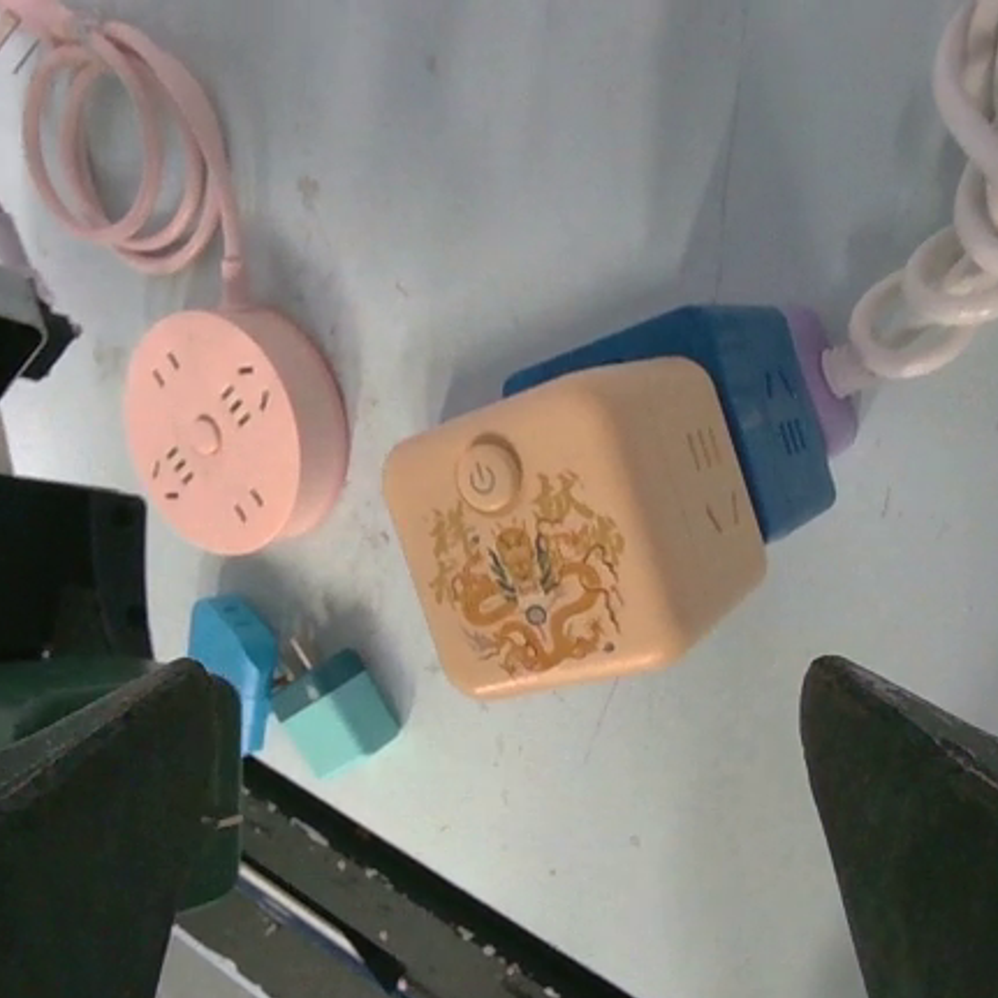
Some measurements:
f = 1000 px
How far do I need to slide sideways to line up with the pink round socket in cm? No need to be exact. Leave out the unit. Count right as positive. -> -11
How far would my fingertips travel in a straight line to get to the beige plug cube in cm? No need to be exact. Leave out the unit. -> 4
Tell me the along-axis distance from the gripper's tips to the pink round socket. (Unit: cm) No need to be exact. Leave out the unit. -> 21
